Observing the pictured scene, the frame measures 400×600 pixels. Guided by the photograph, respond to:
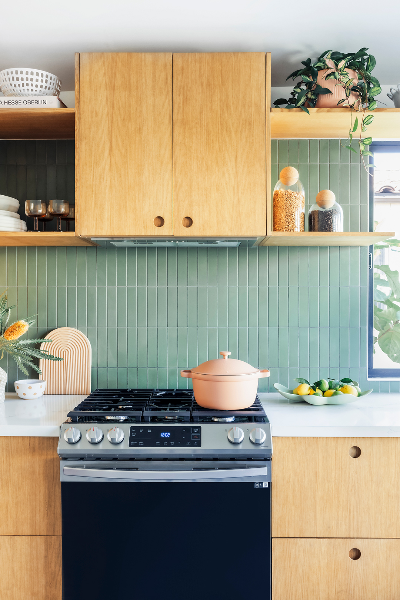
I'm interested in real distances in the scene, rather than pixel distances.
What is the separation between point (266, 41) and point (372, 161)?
0.85 m

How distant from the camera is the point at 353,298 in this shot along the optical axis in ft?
7.05

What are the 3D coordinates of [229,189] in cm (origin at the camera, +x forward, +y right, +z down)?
(175, 13, -47)

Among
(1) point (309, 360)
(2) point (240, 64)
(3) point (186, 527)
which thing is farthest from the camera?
(1) point (309, 360)

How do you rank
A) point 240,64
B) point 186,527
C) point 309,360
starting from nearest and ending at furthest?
point 186,527 < point 240,64 < point 309,360

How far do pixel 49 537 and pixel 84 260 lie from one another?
128cm

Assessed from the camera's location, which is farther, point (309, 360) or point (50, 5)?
point (309, 360)

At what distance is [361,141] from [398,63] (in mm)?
487

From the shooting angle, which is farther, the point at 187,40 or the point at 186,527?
the point at 187,40

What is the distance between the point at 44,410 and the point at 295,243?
142 cm

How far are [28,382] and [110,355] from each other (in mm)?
422

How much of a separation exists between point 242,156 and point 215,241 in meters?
0.40

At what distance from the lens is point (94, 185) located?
1755 millimetres

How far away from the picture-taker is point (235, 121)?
1.74 meters

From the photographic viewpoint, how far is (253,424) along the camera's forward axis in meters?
1.50

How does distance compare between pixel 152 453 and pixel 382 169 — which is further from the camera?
pixel 382 169

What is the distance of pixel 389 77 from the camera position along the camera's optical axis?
2.07m

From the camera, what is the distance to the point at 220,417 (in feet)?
5.11

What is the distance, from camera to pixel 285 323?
84.7 inches

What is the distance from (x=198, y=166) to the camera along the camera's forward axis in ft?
5.74

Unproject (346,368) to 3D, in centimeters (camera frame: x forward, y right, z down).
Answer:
(214, 77, 36)

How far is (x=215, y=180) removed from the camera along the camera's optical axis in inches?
68.8

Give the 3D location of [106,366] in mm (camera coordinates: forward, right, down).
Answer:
(2160, -500, 355)
